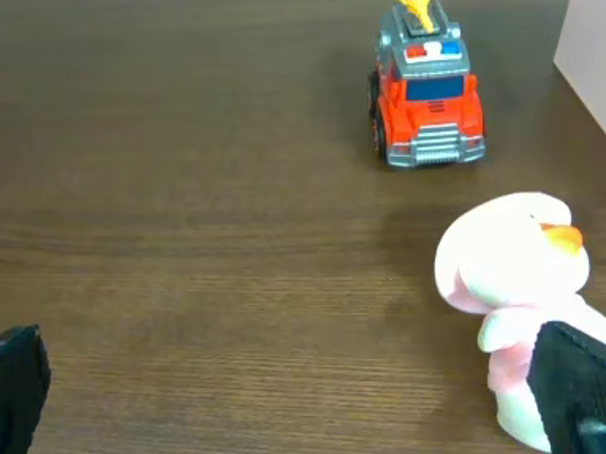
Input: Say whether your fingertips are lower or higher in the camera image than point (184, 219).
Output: lower
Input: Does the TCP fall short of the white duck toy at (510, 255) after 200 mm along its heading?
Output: no
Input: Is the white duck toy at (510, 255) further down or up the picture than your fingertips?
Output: up
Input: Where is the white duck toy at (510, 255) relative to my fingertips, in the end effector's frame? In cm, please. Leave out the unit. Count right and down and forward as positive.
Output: 9.1, 5.4, 10.6
